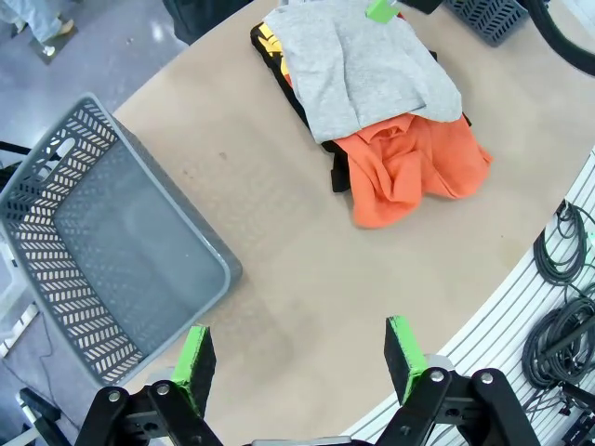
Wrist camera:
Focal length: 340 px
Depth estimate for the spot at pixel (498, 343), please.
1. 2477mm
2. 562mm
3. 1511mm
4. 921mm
2
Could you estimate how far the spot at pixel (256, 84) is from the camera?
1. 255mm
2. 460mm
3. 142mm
2
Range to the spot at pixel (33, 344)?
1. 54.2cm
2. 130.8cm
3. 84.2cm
2
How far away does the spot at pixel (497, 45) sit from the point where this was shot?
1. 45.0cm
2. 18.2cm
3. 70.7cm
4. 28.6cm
1
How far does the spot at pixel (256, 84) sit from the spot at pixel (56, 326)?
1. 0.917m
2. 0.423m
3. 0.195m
2
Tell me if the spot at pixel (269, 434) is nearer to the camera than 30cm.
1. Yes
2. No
2
